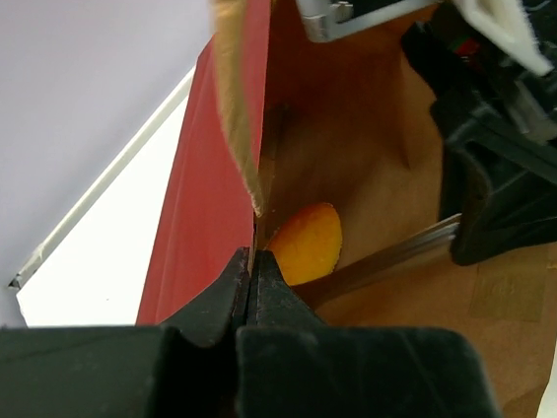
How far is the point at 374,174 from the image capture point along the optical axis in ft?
1.219

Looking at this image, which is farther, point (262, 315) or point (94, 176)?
point (94, 176)

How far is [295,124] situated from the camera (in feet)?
1.405

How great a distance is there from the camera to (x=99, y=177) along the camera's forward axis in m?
0.562

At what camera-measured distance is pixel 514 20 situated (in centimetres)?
11.1

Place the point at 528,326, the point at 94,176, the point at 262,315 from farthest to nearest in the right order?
the point at 94,176, the point at 528,326, the point at 262,315

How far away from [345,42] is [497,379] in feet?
0.947

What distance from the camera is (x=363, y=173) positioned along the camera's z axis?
0.377 meters

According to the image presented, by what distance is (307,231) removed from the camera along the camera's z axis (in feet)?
1.211

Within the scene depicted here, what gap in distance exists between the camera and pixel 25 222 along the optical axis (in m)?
0.538

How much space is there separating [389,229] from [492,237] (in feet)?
0.519

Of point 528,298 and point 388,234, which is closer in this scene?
point 528,298

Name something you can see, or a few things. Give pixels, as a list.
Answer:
- paper bag (199, 189)

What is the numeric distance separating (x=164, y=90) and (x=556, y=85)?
0.519 metres

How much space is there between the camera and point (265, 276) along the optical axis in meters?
0.112

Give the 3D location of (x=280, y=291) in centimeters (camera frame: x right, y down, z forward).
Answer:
(0.0, 2.1, 10.0)

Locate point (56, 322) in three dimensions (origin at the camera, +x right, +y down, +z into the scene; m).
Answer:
(-0.296, 0.152, 0.502)

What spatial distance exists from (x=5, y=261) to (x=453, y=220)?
2.010 feet
